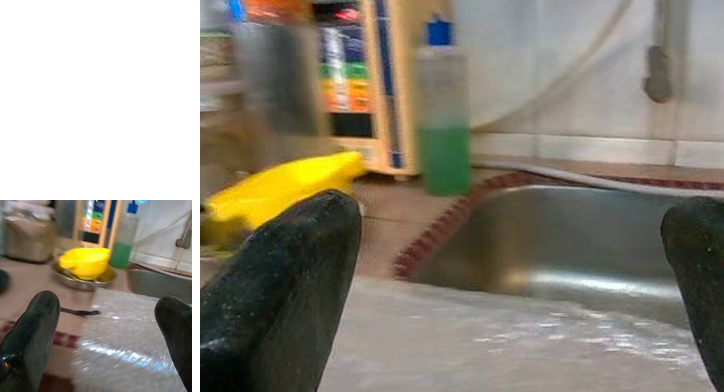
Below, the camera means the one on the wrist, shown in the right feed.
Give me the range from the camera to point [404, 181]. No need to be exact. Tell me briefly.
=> Depth: 0.61 m.
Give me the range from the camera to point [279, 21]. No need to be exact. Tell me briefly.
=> Depth: 0.50 m.
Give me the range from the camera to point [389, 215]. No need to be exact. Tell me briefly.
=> Depth: 0.51 m.
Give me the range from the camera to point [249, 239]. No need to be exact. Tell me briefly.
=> Depth: 0.07 m.
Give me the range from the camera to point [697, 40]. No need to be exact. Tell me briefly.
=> Depth: 0.57 m.
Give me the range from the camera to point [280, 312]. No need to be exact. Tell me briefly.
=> Depth: 0.06 m.
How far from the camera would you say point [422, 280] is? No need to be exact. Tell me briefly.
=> Close to 0.42 m.
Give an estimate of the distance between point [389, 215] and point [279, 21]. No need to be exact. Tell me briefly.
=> My estimate is 0.24 m.
